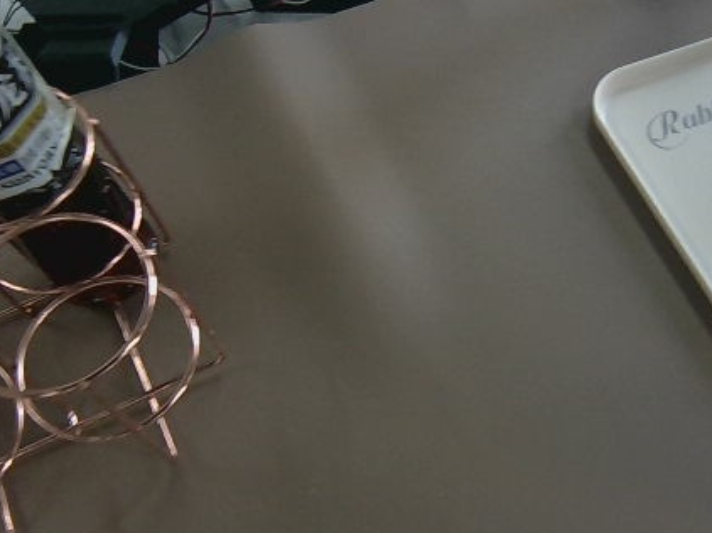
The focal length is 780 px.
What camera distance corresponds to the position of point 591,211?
0.464m

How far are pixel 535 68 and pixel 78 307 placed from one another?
32.4 centimetres

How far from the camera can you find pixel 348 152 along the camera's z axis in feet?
1.647

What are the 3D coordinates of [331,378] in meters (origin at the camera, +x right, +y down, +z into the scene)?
(-0.013, 0.062, 0.430)

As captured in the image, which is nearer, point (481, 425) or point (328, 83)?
point (481, 425)

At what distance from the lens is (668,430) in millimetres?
396

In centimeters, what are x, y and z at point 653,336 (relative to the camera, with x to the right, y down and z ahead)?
(16.4, 3.9, 42.1)

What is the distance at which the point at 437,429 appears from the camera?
40.9 cm

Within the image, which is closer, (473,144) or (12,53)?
(12,53)

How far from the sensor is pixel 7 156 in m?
0.353

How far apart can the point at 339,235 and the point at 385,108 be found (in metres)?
0.099

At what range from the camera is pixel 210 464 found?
41.4cm

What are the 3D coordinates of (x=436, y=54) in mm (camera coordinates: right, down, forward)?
(54, -143, 535)

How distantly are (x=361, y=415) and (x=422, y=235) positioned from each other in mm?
116

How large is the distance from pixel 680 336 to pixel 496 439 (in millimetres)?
119

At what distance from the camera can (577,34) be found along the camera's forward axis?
531mm

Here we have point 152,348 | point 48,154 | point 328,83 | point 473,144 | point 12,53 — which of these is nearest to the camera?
point 12,53

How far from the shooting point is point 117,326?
0.459 metres

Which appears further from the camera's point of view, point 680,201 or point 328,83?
point 328,83

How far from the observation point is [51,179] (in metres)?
0.374

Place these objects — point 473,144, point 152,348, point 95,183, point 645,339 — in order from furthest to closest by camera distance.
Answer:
point 473,144 > point 152,348 > point 645,339 > point 95,183

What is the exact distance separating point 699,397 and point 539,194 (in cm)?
15.1

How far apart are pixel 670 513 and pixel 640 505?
0.015 meters
